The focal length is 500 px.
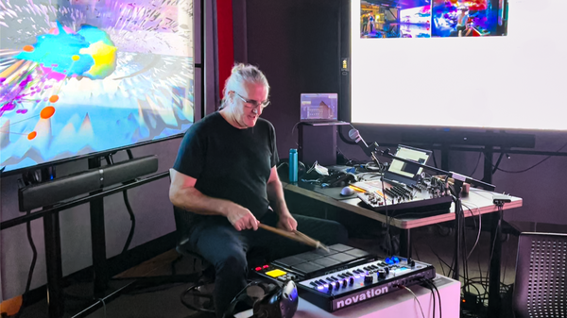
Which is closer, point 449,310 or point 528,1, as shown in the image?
point 449,310

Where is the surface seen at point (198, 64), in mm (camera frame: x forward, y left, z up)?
(3268, 550, 614)

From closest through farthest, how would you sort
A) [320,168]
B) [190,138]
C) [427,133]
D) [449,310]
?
[449,310] < [190,138] < [320,168] < [427,133]

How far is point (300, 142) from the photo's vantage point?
307cm

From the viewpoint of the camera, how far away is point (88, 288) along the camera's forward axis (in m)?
2.91

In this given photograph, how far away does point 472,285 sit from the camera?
2834 mm

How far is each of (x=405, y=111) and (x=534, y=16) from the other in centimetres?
91

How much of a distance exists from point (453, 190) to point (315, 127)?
101 cm

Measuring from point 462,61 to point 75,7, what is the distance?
219cm

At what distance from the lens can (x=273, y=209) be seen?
2592mm

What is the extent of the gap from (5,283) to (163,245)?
1.22 m

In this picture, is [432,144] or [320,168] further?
[432,144]

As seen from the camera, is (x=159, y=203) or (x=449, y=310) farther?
(x=159, y=203)

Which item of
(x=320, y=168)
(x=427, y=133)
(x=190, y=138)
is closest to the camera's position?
(x=190, y=138)

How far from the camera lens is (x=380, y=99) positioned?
3.29 metres

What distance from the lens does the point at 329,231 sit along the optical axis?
243 cm

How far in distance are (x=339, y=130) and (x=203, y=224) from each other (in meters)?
1.65

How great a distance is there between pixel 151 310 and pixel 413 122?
1947mm

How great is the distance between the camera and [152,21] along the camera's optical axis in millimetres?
2721

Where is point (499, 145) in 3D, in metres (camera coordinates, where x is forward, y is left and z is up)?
(3.18, -1.37, 0.08)

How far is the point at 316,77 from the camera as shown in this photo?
12.2ft

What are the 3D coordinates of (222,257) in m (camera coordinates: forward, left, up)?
(2.03, 0.25, -0.40)

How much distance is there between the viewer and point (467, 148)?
11.5 feet
